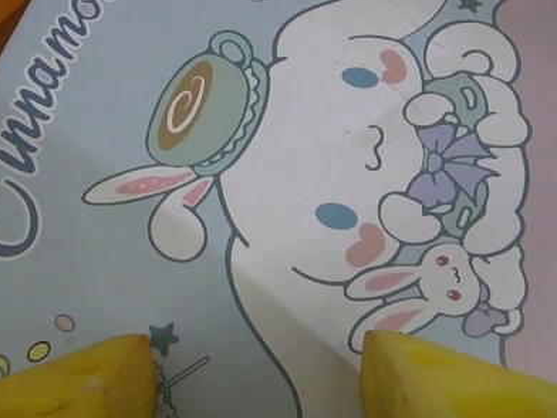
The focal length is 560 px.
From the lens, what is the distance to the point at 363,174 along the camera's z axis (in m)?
0.121

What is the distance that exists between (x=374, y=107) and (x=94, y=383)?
0.085m

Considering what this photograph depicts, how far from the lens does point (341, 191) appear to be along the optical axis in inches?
4.67

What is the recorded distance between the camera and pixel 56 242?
11.1 centimetres

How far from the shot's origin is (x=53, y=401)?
0.072m

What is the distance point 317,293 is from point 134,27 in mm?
81

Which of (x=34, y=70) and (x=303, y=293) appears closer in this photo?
(x=303, y=293)

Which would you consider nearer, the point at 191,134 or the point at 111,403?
the point at 111,403

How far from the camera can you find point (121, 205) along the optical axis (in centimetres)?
11.5

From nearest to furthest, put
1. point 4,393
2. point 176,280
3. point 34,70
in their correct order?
point 4,393
point 176,280
point 34,70

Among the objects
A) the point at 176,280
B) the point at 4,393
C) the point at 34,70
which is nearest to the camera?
the point at 4,393

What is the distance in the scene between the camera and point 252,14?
13.8 centimetres

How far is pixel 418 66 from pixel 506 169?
0.105 ft

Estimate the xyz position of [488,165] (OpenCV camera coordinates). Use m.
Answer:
(0.045, -0.010, 0.122)

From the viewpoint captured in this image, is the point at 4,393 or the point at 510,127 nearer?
the point at 4,393

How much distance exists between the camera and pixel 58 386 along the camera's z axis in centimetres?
7.4

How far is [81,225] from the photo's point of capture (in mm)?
113

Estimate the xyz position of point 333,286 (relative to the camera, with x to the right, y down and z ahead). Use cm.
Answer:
(1.0, 1.5, 11.0)

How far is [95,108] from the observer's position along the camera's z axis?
0.125m

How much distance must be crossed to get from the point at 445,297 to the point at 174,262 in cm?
5.3

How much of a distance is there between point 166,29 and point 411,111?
2.51 inches

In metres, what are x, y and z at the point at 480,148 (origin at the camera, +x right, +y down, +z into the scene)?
(0.044, -0.013, 0.124)

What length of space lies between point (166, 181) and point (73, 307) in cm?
3.2
